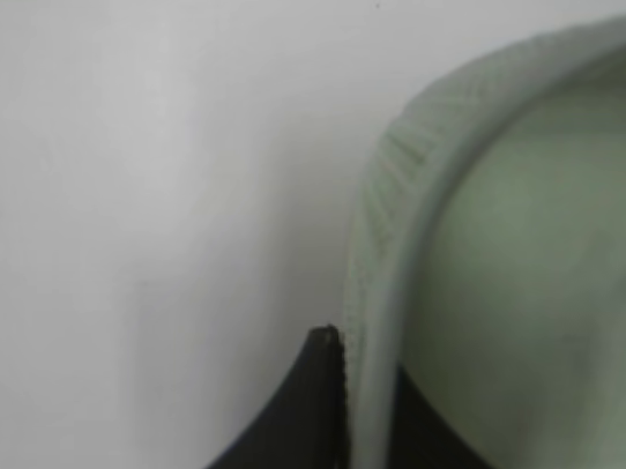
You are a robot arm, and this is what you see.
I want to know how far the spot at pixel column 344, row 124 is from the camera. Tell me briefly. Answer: It's about 0.202 meters away.
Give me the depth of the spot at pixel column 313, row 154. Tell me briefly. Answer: That's 0.203 meters.
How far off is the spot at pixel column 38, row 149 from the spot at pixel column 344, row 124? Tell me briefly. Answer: My estimate is 0.106 meters.
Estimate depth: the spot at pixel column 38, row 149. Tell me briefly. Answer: About 0.199 meters.
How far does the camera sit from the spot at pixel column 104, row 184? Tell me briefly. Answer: Depth: 0.202 meters.
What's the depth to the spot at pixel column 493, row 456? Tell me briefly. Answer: I'd estimate 0.173 meters.
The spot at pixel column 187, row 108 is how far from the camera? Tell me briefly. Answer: 0.199 meters, roughly.
